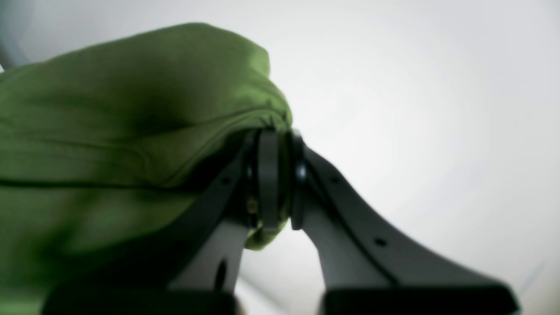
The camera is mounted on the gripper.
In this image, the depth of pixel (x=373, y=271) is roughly 5.3 centimetres.
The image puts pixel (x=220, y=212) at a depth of 6.9 centimetres.
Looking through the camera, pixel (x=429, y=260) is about 5.3 centimetres away.
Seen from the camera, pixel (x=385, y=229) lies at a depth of 6.3 centimetres.
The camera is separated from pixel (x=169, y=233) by 6.2 centimetres.
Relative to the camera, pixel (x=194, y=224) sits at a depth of 6.5 centimetres.
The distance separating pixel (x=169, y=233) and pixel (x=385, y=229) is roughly 5.6 centimetres.
